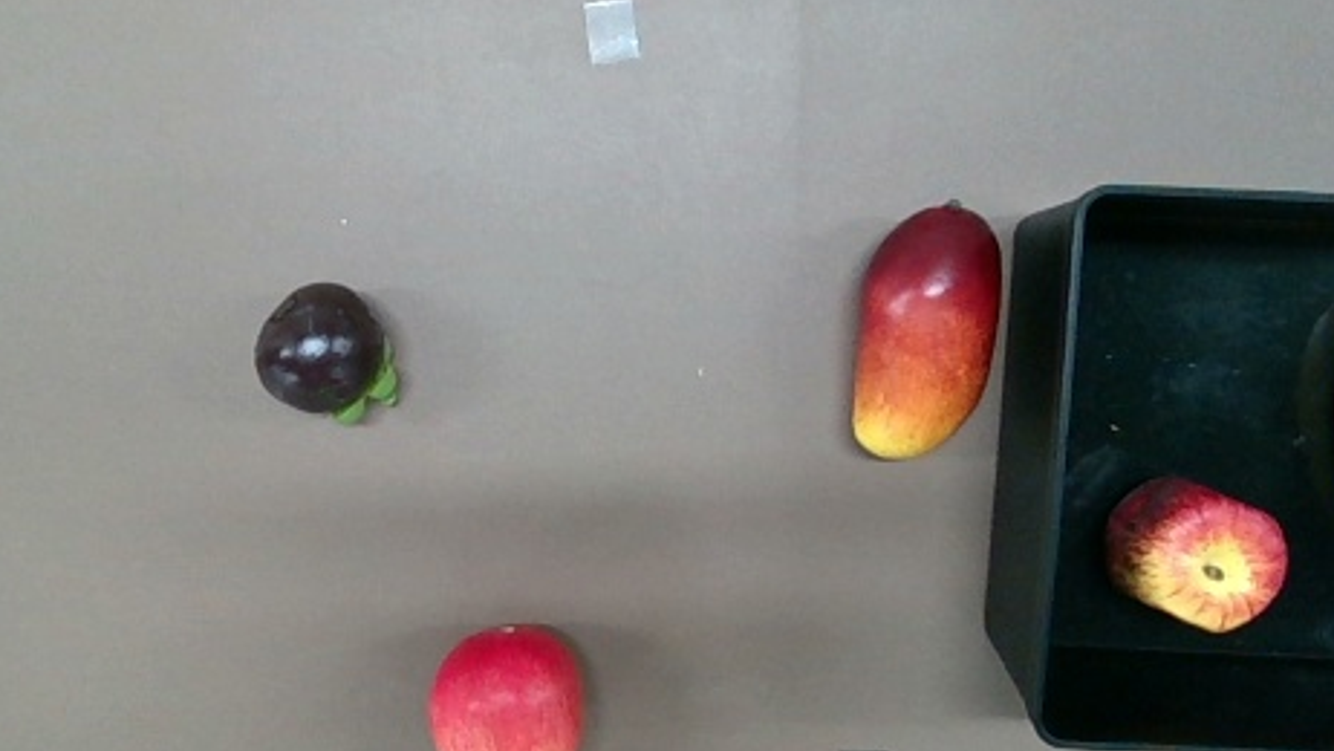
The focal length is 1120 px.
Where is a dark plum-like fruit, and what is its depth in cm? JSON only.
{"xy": [321, 353], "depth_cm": 51.9}
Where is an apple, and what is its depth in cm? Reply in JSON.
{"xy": [1193, 550], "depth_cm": 49.9}
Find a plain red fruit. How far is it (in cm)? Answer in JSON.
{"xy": [506, 709], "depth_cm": 52.0}
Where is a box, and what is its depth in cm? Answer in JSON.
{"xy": [1182, 319], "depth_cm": 55.4}
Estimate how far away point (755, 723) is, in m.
0.58
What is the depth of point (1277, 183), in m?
0.55
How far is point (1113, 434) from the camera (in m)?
0.56
